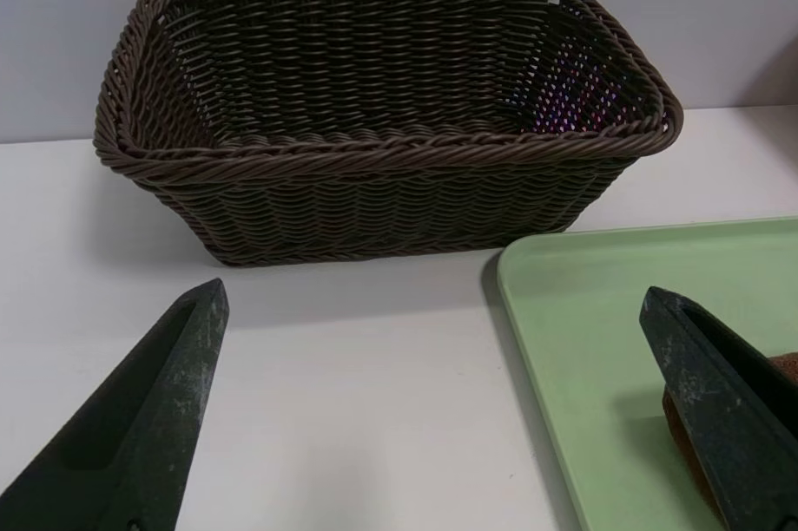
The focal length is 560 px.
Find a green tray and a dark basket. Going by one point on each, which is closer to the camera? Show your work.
Green tray: pixel (762, 270), depth ≈ 35.1 cm
Dark basket: pixel (346, 128), depth ≈ 43.5 cm
Compare the depths: 35.1 < 43.5
Answer: green tray
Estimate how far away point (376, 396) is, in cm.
29.0
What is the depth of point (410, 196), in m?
0.303
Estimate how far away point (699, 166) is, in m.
0.433
